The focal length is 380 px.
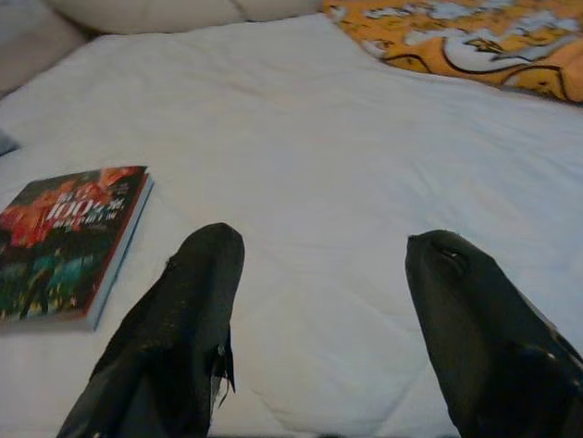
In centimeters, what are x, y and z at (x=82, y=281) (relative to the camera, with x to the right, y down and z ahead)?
(-17.2, 5.2, 30.9)

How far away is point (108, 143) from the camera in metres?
0.537

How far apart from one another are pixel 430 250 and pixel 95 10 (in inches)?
48.68

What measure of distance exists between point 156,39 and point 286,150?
2.337 feet

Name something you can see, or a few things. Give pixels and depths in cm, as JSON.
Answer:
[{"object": "book", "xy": [65, 240], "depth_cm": 35.0}]

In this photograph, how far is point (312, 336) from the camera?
0.282 m

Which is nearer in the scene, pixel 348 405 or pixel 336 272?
pixel 348 405

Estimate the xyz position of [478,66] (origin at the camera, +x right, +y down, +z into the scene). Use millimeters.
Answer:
(304, -248, 605)

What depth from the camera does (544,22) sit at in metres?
0.837

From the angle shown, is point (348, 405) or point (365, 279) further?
point (365, 279)

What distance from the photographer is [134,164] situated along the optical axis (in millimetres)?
482

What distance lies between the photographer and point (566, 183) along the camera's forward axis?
15.80 inches

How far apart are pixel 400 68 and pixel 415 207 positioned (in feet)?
1.418

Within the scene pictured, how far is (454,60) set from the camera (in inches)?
25.03

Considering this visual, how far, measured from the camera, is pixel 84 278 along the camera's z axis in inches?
12.27

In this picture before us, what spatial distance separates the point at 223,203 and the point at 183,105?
307mm

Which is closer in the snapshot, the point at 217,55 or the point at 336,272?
the point at 336,272

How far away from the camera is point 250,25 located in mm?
1049
